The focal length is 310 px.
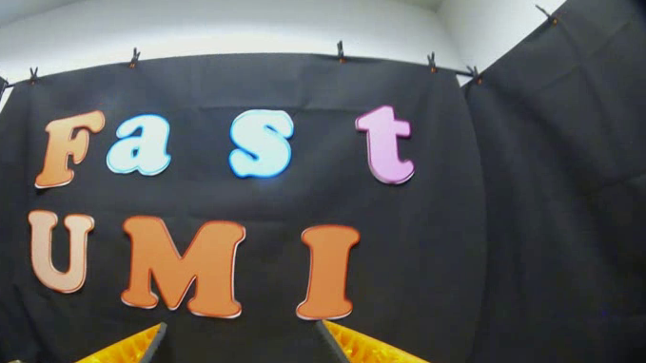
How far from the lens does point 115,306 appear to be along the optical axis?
1.758ft

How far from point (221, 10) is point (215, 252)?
49.53 inches

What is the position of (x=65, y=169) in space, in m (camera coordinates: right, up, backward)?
(-0.636, 0.044, -0.560)

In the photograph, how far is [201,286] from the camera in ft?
1.86

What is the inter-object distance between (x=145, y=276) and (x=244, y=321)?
0.25 metres

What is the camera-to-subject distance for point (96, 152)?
58.5 cm

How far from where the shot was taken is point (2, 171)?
510 millimetres

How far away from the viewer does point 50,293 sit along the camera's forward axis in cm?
51.1

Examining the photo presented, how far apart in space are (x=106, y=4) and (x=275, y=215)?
1556mm

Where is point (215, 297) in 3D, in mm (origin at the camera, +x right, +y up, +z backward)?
(-216, -282, -569)

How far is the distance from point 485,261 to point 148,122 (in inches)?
36.14

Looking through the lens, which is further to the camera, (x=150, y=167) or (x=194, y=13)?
(x=194, y=13)

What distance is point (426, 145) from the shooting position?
70.6 centimetres

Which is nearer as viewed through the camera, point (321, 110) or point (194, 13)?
point (321, 110)

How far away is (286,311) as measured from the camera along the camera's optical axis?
1.958 ft

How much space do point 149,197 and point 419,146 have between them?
0.63 meters

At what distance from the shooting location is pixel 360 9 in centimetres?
136.7

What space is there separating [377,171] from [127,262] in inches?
24.09

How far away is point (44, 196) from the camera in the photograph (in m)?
0.54

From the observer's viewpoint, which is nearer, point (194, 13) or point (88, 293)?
point (88, 293)

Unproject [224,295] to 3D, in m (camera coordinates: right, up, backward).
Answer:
(-0.197, -0.273, -0.573)
